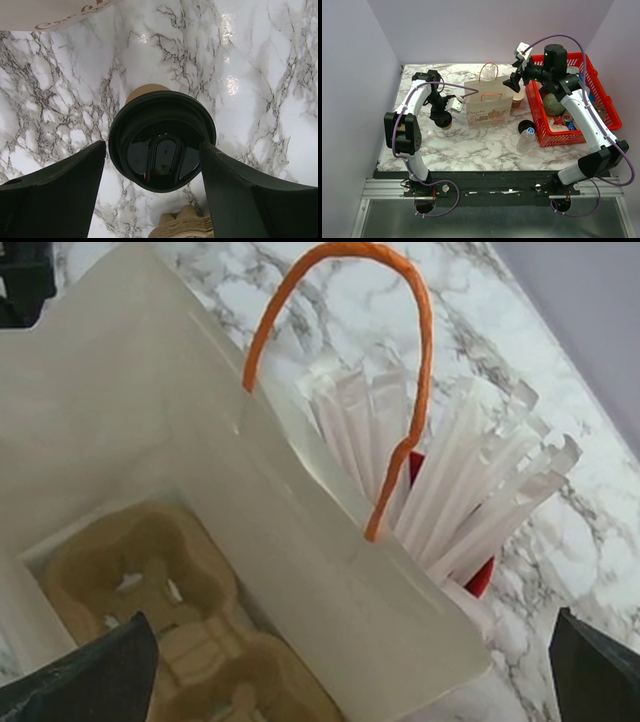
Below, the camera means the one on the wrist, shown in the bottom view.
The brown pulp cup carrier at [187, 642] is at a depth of 17.0 inches.
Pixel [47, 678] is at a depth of 4.4 inches.
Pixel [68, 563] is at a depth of 17.8 inches.
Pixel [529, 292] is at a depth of 26.8 inches.
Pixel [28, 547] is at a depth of 17.3 inches.
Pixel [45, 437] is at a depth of 13.2 inches.
